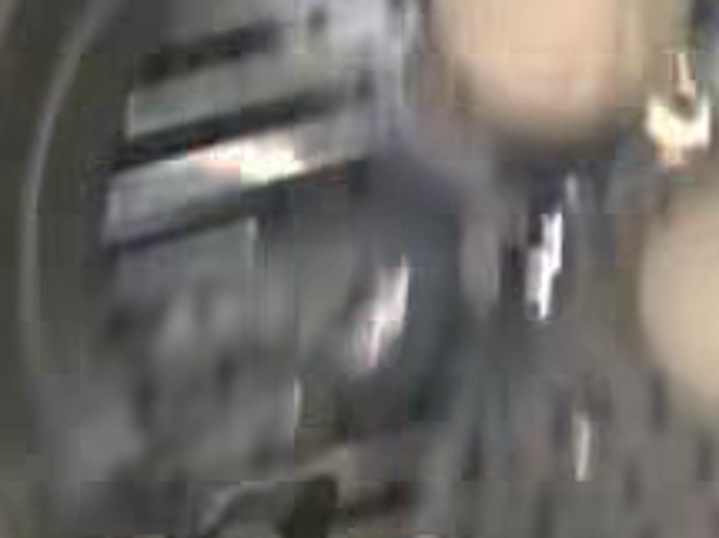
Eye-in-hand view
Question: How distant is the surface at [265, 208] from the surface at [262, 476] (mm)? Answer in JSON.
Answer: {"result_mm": 78}

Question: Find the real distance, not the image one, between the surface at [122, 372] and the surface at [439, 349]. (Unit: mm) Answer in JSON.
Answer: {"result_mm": 91}

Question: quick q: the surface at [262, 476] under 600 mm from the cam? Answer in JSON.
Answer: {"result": true}

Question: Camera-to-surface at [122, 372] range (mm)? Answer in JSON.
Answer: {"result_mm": 327}

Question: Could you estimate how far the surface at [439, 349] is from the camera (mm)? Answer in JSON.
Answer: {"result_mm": 324}

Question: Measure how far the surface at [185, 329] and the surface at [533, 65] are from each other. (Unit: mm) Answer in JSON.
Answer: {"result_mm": 125}

